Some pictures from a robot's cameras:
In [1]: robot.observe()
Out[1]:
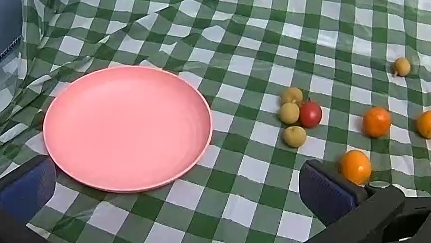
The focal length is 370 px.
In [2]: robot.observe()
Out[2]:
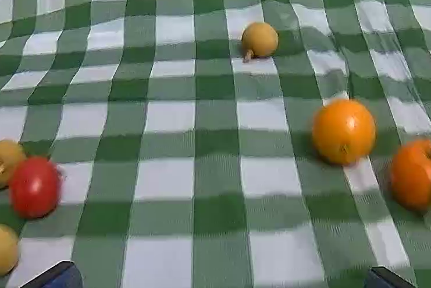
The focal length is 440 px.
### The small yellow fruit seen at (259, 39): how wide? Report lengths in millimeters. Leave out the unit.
30

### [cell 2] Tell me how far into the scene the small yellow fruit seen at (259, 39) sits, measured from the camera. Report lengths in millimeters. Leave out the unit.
315

